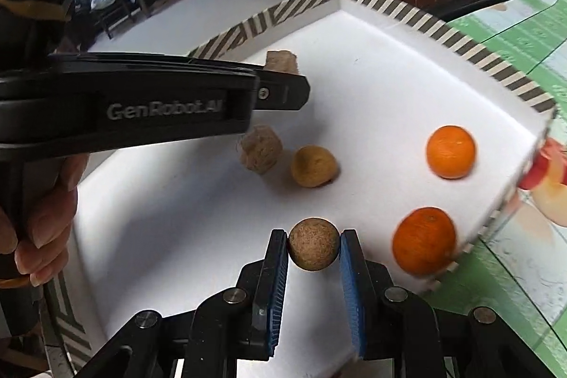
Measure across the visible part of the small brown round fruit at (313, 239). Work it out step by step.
Physical span ≈ 2.2 cm
Opposite edges: (313, 218), (313, 270)
Span in the image = 270 - 218 = 52 px
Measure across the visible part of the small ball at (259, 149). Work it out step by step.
Physical span ≈ 2.7 cm
Opposite edges: (243, 164), (277, 135)
Span in the image = √((277 - 243)² + (164 - 135)²) = 45 px
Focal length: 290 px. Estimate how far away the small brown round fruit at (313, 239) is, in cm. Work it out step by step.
Depth = focal length × physical span / span in the image = 290 × 2.2 / 52 = 12.3 cm
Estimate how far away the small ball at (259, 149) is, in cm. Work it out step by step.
Depth = focal length × physical span / span in the image = 290 × 2.7 / 45 = 17.4 cm
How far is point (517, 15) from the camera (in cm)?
26.3
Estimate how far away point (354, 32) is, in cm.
24.3
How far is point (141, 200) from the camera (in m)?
0.183
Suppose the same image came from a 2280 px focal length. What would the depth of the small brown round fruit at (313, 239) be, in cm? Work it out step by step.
Depth = focal length × physical span / span in the image = 2280 × 2.2 / 52 = 96.5 cm
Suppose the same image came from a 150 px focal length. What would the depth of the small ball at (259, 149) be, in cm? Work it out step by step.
Depth = focal length × physical span / span in the image = 150 × 2.7 / 45 = 9.0 cm
